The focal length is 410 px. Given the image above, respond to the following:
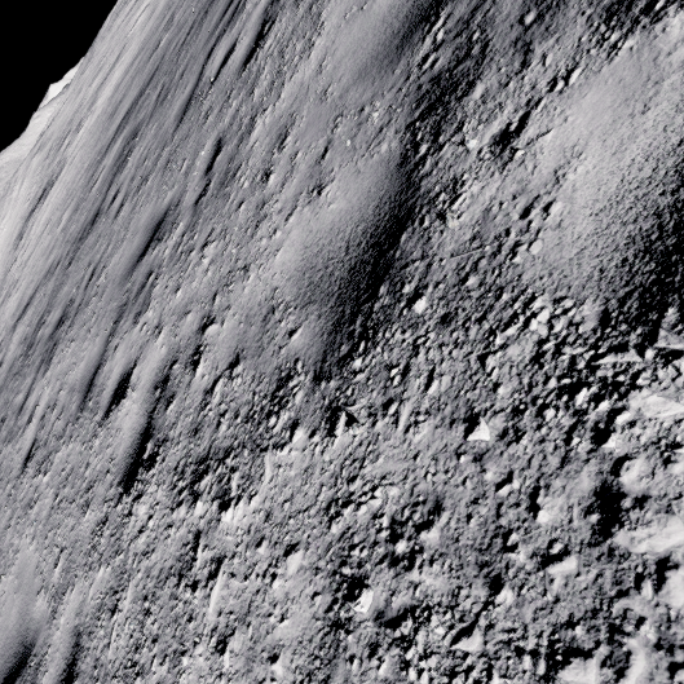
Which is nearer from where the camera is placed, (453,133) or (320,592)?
(320,592)

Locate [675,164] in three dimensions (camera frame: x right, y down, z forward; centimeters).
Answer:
(81, -43, 98)

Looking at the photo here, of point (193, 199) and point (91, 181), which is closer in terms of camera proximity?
point (193, 199)

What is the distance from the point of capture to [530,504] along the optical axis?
956 millimetres

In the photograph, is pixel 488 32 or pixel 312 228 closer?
pixel 488 32

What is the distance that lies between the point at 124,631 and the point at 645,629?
2.55 metres

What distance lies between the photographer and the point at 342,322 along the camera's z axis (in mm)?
1737

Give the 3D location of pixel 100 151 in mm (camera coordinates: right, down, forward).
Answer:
(-7003, -5492, 12868)

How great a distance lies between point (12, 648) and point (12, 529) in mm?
1913

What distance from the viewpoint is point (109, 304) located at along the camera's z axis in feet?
17.4

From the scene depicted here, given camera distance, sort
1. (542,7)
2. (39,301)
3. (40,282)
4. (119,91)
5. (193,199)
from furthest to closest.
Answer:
(119,91), (40,282), (39,301), (193,199), (542,7)

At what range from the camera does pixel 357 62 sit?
2495 mm

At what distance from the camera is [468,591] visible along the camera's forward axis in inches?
39.1

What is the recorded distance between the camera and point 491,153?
1437mm

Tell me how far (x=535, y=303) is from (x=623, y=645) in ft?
2.62

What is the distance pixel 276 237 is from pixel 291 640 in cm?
197

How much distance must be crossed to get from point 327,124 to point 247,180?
92 cm

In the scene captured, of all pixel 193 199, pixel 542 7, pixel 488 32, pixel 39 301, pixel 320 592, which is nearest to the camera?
pixel 320 592

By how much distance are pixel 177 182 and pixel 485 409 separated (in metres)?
4.75

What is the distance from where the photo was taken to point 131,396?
3464mm

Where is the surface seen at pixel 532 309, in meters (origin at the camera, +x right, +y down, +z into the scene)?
(0.53, -0.09, 1.13)

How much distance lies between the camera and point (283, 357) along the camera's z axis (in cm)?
198

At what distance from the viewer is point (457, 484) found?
3.66 ft
